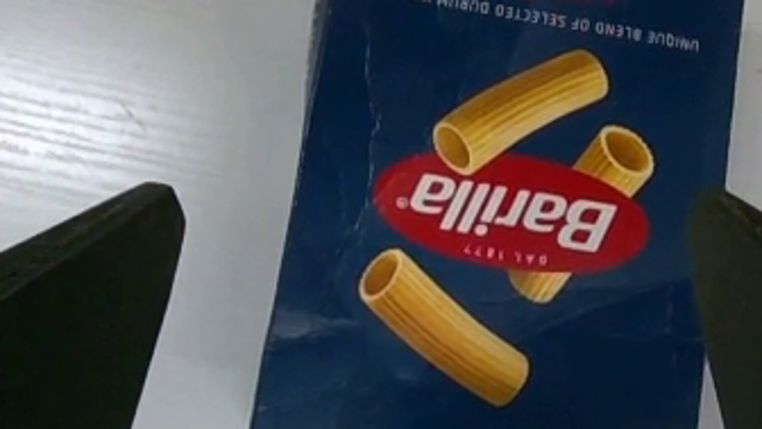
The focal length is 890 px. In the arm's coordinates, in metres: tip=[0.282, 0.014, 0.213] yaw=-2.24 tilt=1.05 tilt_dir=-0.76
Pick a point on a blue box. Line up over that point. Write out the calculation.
Blue box: pixel (502, 221)
Going straight down, the gripper lands at: (382, 224)
Gap right in the picture ≈ 0.039 m
Gap up in the picture ≈ 0.001 m
Picture right, in the arm's axes = (cos(yaw), sin(yaw)) = (cos(-2.24), sin(-2.24)) = (-0.620, -0.784)
Picture up, in the arm's axes = (-sin(yaw), cos(yaw)) = (0.784, -0.620)
Move = gap right × picture right + gap up × picture up = 0.039 × (-0.620, -0.784) + 0.001 × (0.784, -0.620) = (-0.023, -0.031) m
Target = tip + move = (0.282, 0.014) + (-0.023, -0.031) = (0.259, -0.017) m
Length of the move = √((-0.023)² + (-0.031)²) = 0.039 m
Lined up before the move (within 0.02 m)? 0.039 ≥ 0.02, so no
